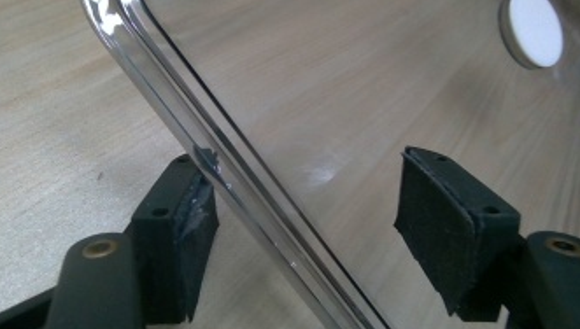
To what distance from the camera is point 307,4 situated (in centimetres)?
17.3

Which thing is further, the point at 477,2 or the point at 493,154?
the point at 477,2

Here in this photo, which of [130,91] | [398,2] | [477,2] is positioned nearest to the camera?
[130,91]

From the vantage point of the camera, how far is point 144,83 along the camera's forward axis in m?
0.120

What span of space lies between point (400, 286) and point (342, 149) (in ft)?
0.172

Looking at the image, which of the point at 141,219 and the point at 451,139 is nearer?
the point at 141,219

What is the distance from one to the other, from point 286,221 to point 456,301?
5.9 centimetres

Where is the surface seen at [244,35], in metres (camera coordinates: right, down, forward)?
(-0.018, -0.051, 0.148)

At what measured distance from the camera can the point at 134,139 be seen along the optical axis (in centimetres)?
11.2

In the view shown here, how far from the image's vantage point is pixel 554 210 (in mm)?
194

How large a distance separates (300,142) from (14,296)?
0.095 metres

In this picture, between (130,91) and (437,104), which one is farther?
(437,104)

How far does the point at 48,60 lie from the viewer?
10.9 centimetres

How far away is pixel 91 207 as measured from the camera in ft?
0.326

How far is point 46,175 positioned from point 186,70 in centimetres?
5.6

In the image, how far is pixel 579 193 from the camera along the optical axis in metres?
0.212

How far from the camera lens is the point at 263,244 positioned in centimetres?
11.7

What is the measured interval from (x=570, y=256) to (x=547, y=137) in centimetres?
18.9

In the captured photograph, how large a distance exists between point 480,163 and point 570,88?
0.444ft

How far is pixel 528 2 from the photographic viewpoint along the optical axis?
0.896 ft

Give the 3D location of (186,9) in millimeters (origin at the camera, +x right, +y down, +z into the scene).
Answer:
(-39, -59, 140)

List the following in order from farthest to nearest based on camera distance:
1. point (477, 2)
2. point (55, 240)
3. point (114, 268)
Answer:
point (477, 2) → point (55, 240) → point (114, 268)

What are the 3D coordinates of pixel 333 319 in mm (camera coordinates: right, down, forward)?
(13, 47, 117)
